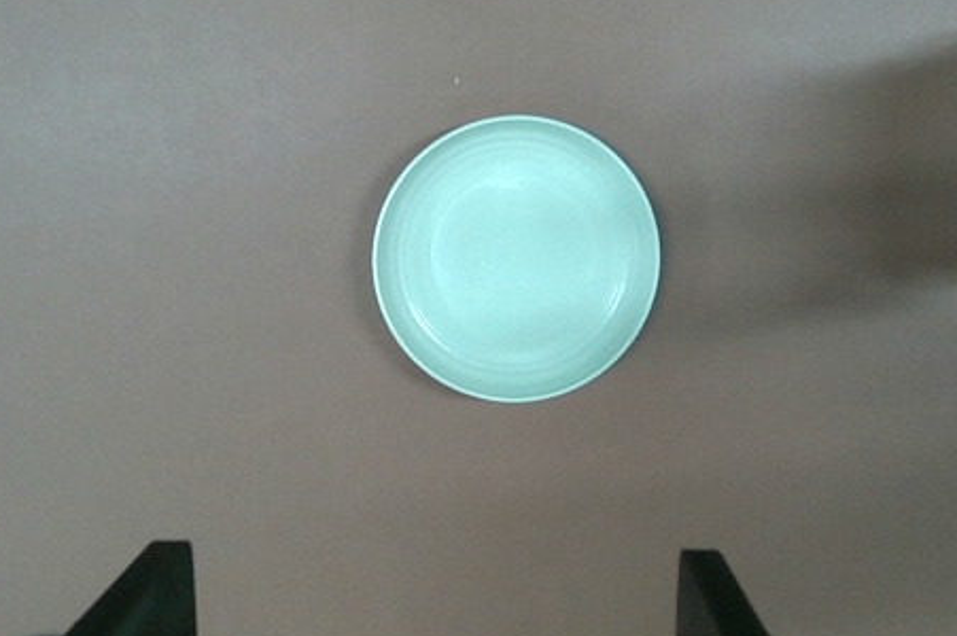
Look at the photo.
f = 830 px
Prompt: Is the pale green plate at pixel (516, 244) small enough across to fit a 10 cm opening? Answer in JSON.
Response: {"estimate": false}

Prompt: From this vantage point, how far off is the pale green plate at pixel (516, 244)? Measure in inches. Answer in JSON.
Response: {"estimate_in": 21.5}

